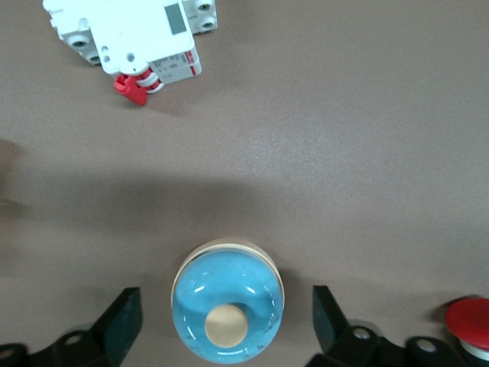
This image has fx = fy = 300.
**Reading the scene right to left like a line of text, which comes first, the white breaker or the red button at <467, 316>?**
The red button

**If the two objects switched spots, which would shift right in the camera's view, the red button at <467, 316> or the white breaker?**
The white breaker

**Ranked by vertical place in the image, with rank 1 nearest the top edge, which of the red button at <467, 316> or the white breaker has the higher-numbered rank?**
The red button

